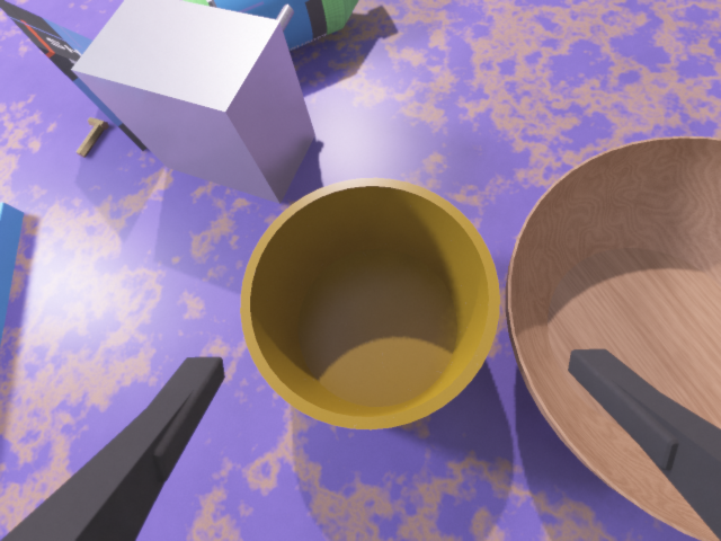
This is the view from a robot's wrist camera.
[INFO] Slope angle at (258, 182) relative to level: 90 deg
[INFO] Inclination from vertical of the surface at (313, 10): 11 deg
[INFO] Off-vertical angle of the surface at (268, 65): 0 deg
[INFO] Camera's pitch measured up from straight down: 20 deg
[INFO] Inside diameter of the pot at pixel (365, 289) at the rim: 108 millimeters
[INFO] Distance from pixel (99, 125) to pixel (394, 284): 277 millimeters
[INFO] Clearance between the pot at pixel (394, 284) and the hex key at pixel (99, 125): 217 millimeters
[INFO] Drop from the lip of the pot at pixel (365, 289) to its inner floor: 72 millimeters
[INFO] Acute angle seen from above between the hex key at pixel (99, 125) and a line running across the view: 69 deg
